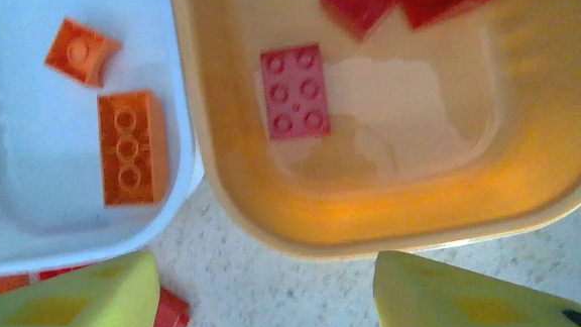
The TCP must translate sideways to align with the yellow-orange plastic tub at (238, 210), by 1.1cm to the left.
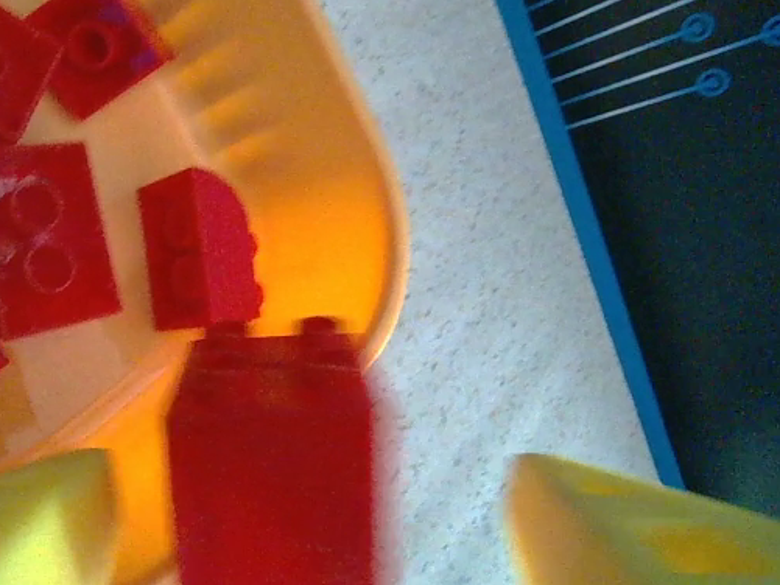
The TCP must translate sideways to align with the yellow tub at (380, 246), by 2.1cm to the right.
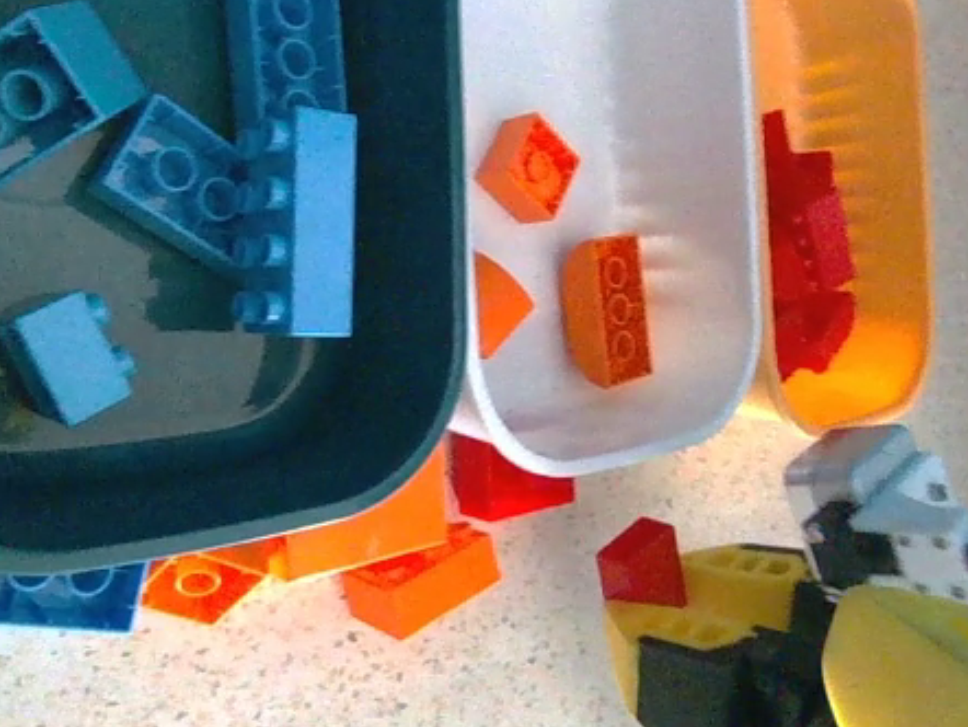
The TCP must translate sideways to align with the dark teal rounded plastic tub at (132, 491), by 7.7cm to the left.
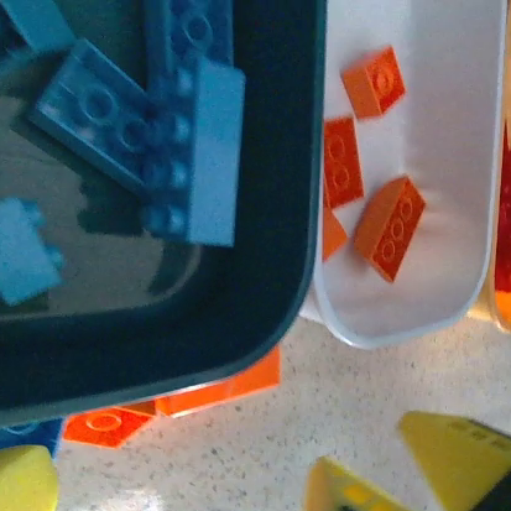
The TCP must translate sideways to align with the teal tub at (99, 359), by 7.1cm to the left.
